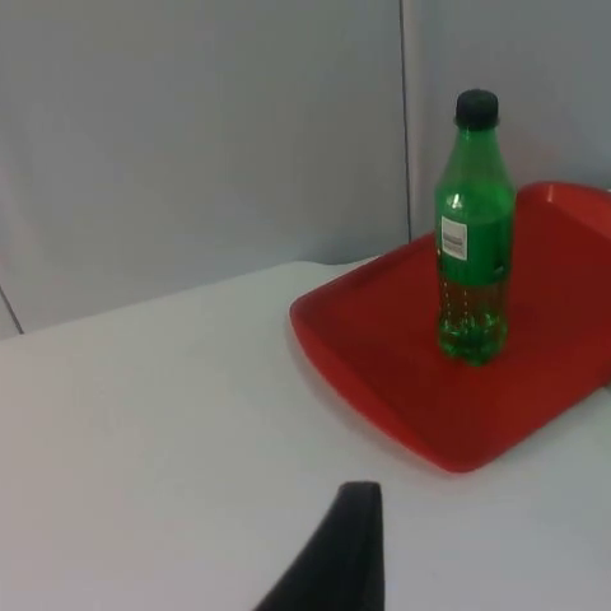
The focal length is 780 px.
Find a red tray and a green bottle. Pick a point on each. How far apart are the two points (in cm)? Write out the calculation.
Red tray: at (589, 288), depth ≈ 76.0 cm
Green bottle: at (475, 242), depth ≈ 58.8 cm
Offset across the image ≈ 13.0 cm
Depth offset = 76.0 − 58.8 = 17.2 cm
Straight-line distance = √(offset across the image² + depth offset²) = √(13.0² + 17.2²) = 21.6 cm
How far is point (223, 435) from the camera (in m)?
0.643
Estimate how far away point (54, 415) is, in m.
0.665
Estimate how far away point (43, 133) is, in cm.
62.8
